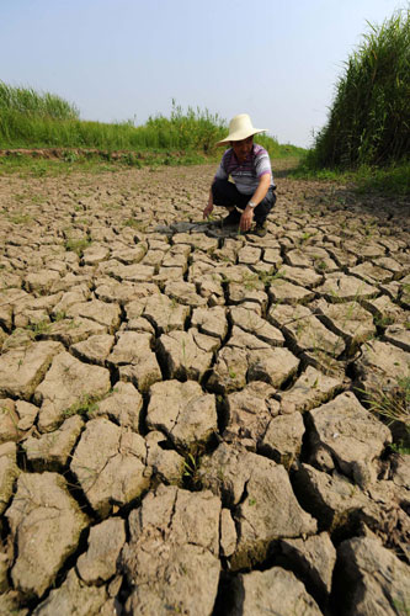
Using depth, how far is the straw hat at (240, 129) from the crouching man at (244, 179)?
Around 434 millimetres.
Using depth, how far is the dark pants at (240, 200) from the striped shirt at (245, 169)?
Around 269 millimetres.
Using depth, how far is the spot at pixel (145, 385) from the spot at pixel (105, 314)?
Around 583 millimetres.
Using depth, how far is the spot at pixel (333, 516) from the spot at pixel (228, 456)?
Around 433 millimetres.
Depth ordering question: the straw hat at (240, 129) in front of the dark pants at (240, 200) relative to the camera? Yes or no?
Yes
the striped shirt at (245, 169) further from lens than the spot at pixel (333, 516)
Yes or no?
Yes
